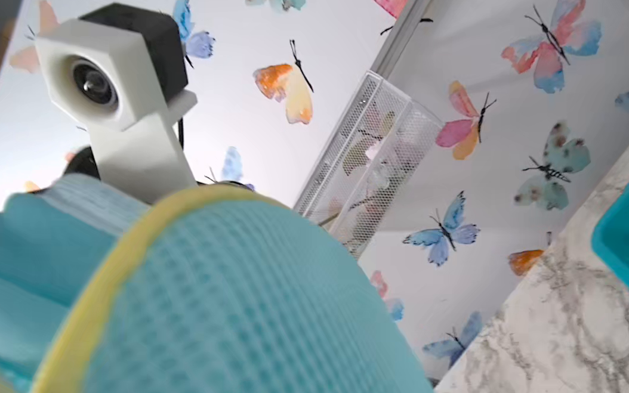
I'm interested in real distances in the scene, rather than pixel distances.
Kindly provide the distance between the spot at (x=583, y=40) and the spot at (x=154, y=135).
68 centimetres.
I'm wondering how far the spot at (x=17, y=105) is from the spot at (x=369, y=144).
62 centimetres.
Say how far the spot at (x=378, y=49) is from the spot at (x=386, y=60).
3 centimetres.
